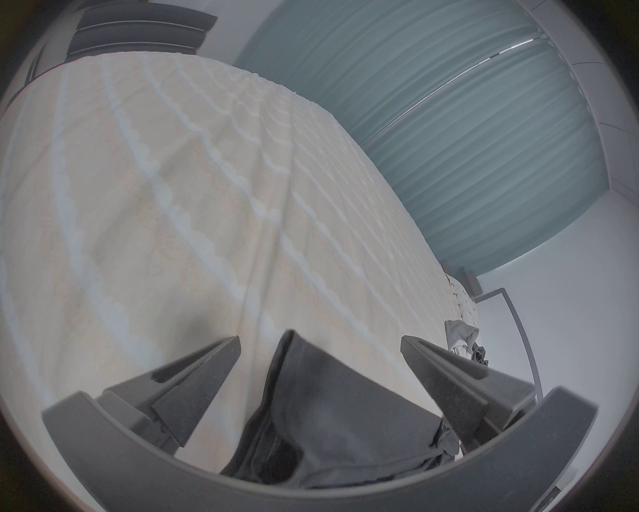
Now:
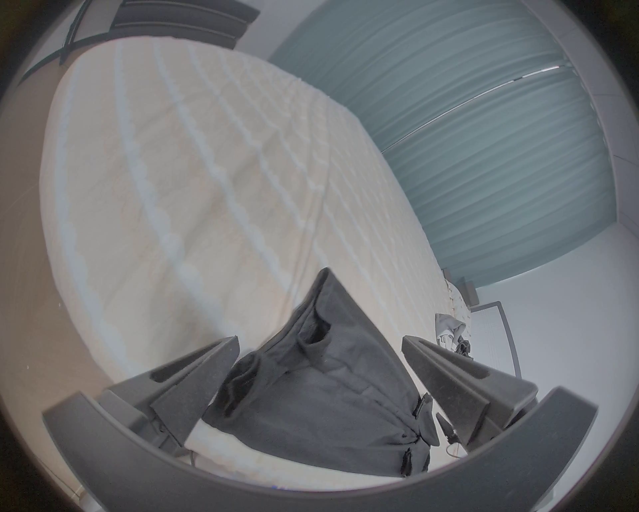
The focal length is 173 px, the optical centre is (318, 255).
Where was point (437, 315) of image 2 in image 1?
[447, 323]
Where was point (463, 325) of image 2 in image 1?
[476, 330]
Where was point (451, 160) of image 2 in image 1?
[439, 146]
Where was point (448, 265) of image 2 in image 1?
[446, 256]
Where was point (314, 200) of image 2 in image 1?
[266, 233]
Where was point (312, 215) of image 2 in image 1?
[260, 266]
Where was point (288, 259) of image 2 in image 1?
hidden
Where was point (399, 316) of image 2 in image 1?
hidden
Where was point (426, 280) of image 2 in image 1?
[431, 286]
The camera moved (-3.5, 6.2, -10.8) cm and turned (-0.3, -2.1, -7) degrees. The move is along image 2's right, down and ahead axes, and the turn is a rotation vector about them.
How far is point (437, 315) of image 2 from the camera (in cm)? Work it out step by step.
Same point in image 1: (447, 323)
Lens distortion: too large to triangulate
Depth by eye ≈ 64.0 cm
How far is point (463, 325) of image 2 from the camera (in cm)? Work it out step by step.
Same point in image 1: (476, 330)
Lens distortion: too large to triangulate
Depth by eye ≈ 57.2 cm
